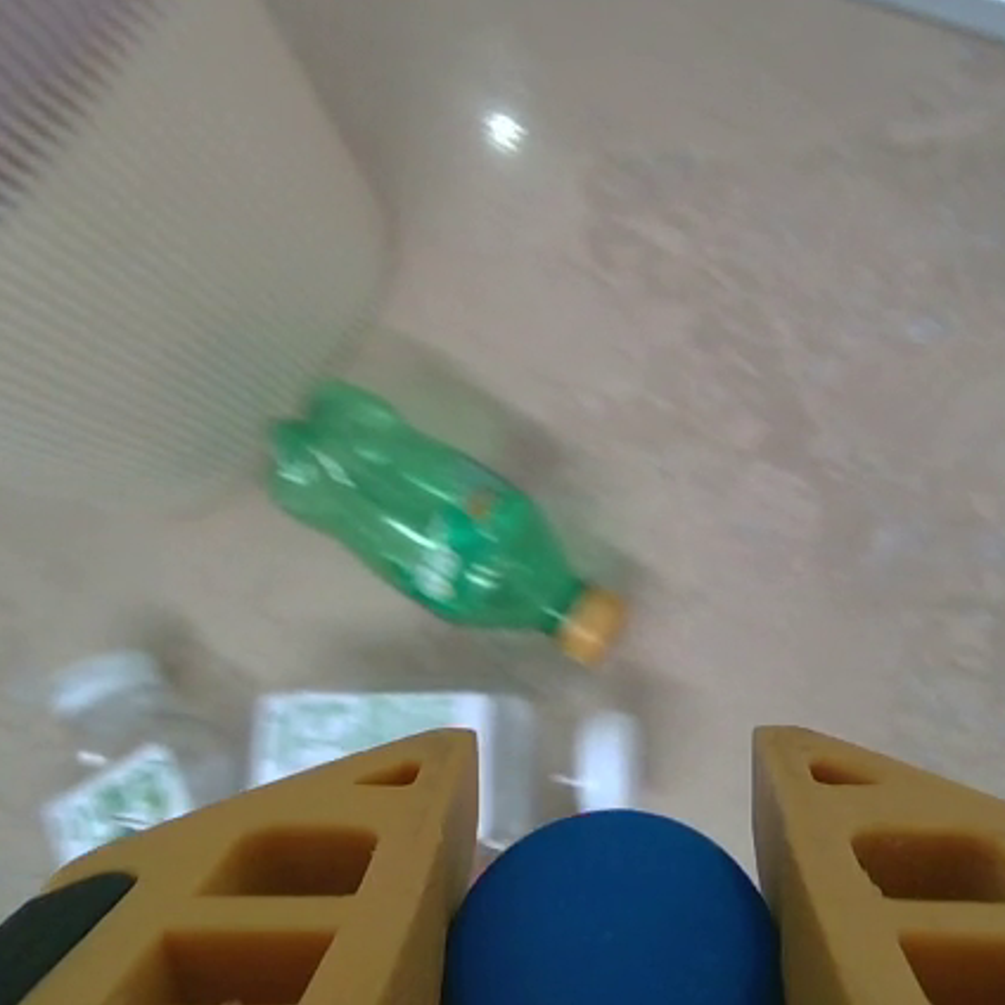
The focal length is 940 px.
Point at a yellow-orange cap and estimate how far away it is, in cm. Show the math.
Position in the image: (596, 622)
Edges: (572, 655), (613, 594)
Size in the image = √((613 − 572)² + (655 − 594)²) = 73 px
Physical size ≈ 2.9 cm
Depth = focal length × physical size / size in the image = 940 × 2.9 / 73 = 37.3 cm
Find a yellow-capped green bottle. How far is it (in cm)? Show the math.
Position in the image: (442, 527)
Edges: (278, 422), (613, 638)
Size in the image = √((613 − 278)² + (638 − 422)²) = 399 px
Physical size ≈ 16.2 cm
Depth = focal length × physical size / size in the image = 940 × 16.2 / 399 = 38.2 cm
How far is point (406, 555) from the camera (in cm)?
36.6
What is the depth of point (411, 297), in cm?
46.3
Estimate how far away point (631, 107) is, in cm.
47.7
